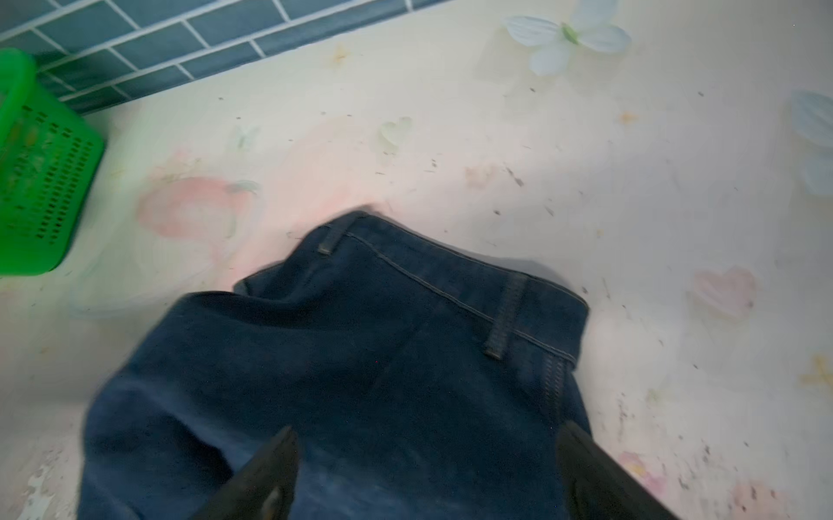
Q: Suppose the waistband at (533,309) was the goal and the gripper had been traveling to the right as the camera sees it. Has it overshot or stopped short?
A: Stopped short.
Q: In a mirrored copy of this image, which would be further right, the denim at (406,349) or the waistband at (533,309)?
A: The denim.
